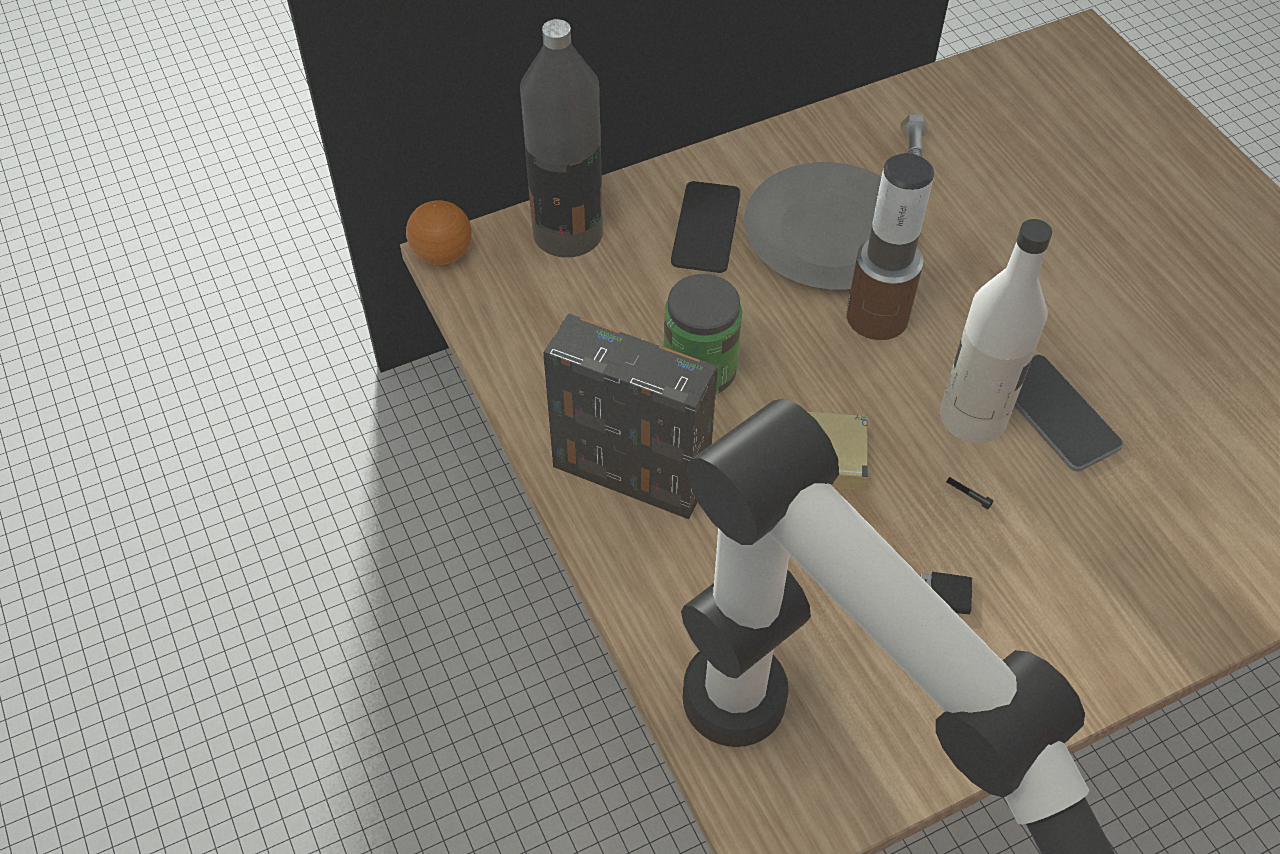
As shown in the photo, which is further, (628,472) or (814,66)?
(814,66)

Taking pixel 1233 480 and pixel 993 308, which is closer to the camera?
pixel 993 308

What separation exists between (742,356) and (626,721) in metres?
0.666

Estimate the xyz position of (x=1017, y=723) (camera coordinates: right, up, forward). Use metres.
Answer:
(0.282, -0.222, 1.039)

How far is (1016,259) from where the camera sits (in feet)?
4.418

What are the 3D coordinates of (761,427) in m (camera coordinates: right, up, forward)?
(0.089, 0.000, 1.020)

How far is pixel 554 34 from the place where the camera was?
147.2 cm

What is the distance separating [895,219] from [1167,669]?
0.537m

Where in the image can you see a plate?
[813,221]

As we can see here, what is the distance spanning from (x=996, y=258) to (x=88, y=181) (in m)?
1.788

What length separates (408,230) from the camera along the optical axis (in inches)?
65.38

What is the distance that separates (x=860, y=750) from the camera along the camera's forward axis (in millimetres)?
1339

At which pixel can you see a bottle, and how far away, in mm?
[998,342], 1407 mm

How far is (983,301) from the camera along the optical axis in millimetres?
1402

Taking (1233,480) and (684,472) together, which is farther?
(1233,480)

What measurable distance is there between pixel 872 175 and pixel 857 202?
44 mm

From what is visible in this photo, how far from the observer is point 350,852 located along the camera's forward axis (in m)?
1.910

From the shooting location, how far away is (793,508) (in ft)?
3.332

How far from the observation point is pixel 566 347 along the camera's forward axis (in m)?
1.364
